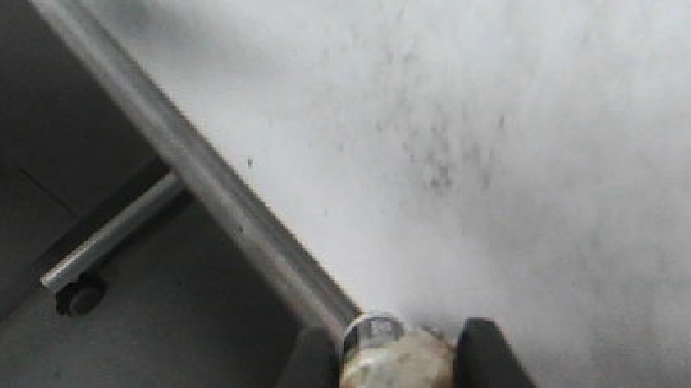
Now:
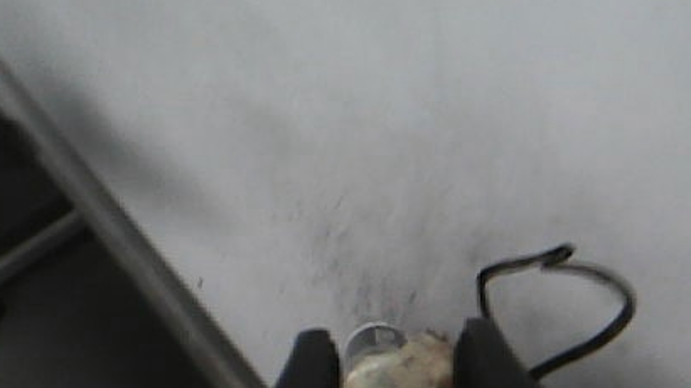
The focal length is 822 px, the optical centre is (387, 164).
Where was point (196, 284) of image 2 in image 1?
[245, 163]
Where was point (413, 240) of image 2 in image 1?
[504, 40]
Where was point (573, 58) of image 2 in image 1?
out of view
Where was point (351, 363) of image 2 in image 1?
on the gripper
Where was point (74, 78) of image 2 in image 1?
out of view
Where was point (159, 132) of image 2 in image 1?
out of view
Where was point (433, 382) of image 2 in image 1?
on the gripper
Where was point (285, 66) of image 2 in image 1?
out of view
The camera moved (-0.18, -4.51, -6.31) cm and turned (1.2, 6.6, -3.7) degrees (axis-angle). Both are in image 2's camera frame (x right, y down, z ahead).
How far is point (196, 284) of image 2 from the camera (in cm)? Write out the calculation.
Match in image 1: (245, 163)
Lens distortion: small
Without the rotation = (245, 163) rotated by (-1.2, -6.6, 3.7) degrees = (145, 168)
Disparity in y = 168 − 284 = -116 px
Pixels from centre = 168 − 164 = 4 px
Depth = (focal length × move down − pixels from centre × move ahead) / disparity = (822 × (-4.51) − 4 × (-6.31)) / (-116) = (-3707.22 − (-25.24)) / (-116) = -3681.98 / (-116) = 31.7 cm
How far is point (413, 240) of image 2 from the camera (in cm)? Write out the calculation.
Match in image 1: (504, 40)
Lens distortion: small
Without the rotation = (504, 40) rotated by (-1.2, -6.6, 3.7) degrees = (415, 63)
Disparity in y = 63 − 240 = -177 px
Pixels from centre = 63 − 164 = -101 px
Depth = (focal length × move down − pixels from centre × move ahead) / disparity = (822 × (-4.51) − (-101) × (-6.31)) / (-177) = (-3707.22 − 637.31) / (-177) = -4344.53 / (-177) = 24.5 cm
